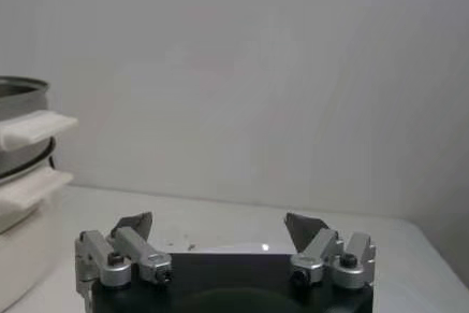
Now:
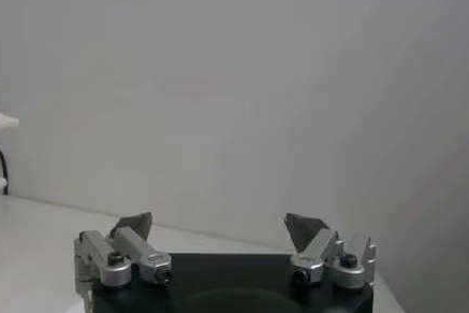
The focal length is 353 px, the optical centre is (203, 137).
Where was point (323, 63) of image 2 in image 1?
[350, 30]
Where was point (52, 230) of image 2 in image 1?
[106, 213]
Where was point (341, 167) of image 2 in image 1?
[374, 129]
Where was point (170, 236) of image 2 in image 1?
[214, 208]
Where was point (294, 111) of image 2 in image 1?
[324, 79]
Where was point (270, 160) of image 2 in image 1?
[304, 129]
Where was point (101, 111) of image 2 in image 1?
[136, 97]
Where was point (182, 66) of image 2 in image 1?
[211, 46]
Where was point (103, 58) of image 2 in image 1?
[132, 46]
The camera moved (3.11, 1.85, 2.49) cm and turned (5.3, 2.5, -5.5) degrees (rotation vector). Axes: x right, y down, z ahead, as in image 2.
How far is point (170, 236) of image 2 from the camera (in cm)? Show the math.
Same point in image 1: (214, 208)
Lens distortion: small
With the camera's turn undone = (214, 208) rotated by (-5.3, -2.5, 5.5) degrees = (190, 243)
Parallax in x = 190 - 170 = 20 px
Pixels from centre = 190 - 203 = -13 px
Depth = (focal length × move right - pixels from centre × move ahead) / parallax = (353 × 3.11 - (-13) × 2.49) / 20 = (1097.83 - (-32.37)) / 20 = 1130.2 / 20 = 56.5 cm
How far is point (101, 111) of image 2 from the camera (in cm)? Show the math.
Same point in image 1: (136, 97)
Lens distortion: small
With the camera's turn undone = (136, 97) rotated by (-5.3, -2.5, 5.5) degrees = (123, 123)
Parallax in x = 123 - 101 = 22 px
Pixels from centre = 123 - 203 = -80 px
Depth = (focal length × move right - pixels from centre × move ahead) / parallax = (353 × 3.11 - (-80) × 2.49) / 22 = (1097.83 - (-199.2)) / 22 = 1297.03 / 22 = 59.0 cm
